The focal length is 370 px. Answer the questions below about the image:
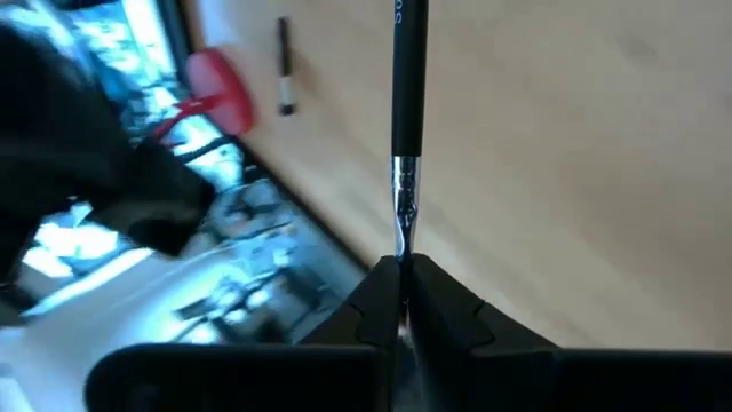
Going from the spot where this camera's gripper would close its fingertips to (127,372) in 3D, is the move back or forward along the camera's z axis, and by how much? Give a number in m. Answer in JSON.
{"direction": "back", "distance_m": 0.075}

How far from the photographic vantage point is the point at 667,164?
237 millimetres

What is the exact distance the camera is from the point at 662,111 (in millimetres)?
224

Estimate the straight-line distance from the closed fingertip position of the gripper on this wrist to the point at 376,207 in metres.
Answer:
0.403

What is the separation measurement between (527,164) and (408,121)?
0.246m

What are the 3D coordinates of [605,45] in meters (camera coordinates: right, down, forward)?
(0.146, -0.102, 0.226)

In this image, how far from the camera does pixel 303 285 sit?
398.4 centimetres

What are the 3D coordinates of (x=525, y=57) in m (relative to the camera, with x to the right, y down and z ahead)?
(0.112, -0.109, 0.264)

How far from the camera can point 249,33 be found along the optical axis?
50.0 cm

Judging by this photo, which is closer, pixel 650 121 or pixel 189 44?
pixel 650 121

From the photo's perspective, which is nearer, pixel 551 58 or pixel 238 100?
pixel 551 58

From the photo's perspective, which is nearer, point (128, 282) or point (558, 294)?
point (558, 294)

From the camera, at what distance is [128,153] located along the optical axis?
18.9cm

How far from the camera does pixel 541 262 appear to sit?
35.6 centimetres

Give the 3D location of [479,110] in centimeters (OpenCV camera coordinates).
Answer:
(9.4, -8.5, 31.5)

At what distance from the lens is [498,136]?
1.036 feet

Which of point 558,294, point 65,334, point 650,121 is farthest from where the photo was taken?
point 65,334

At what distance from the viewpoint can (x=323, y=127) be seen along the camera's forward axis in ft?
1.637

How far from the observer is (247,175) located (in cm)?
75.5

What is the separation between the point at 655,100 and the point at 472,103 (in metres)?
0.129

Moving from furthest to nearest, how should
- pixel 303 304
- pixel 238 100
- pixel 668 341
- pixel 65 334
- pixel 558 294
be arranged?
pixel 65 334 > pixel 303 304 > pixel 238 100 > pixel 558 294 > pixel 668 341

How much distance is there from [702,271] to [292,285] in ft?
13.458

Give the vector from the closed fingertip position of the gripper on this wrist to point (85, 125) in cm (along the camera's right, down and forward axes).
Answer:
(-14.0, -5.8, 5.8)

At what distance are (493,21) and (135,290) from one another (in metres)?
5.432

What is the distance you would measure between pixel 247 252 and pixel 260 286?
51.1cm

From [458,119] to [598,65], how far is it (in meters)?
0.122

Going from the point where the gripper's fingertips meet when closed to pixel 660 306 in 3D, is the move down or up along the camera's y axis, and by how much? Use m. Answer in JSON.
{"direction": "down", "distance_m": 0.058}
